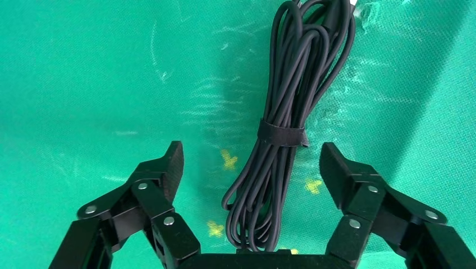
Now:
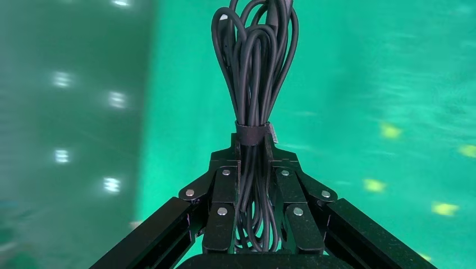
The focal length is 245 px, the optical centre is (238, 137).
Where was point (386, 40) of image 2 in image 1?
[206, 34]
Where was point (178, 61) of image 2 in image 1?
out of view
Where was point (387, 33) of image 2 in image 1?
[206, 23]
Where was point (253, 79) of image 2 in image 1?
moved
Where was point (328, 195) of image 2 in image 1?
on the gripper
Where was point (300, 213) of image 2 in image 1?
on the gripper
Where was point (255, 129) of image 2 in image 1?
moved
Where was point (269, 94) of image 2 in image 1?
moved
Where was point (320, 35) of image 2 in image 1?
[122, 17]
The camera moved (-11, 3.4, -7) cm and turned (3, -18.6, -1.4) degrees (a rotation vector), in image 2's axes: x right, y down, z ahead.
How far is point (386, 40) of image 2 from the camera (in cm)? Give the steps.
Same point in image 1: (206, 34)
Lens distortion: small
Corrected for the turn = (206, 34) rotated by (-3, 18.6, 1.4) degrees = (289, 48)
Parallax in x = 289 - 386 = -97 px
Pixels from centre = 289 - 238 = 51 px
Depth = (focal length · move right - pixels from centre · move ahead) / parallax = (245 · (-11) - 51 · (-7)) / (-97) = (-2695 - (-357)) / (-97) = -2338 / (-97) = 24.1 cm
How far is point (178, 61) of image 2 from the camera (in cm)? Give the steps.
Same point in image 1: out of view, so can't triangulate
Estimated depth ≈ 32.0 cm
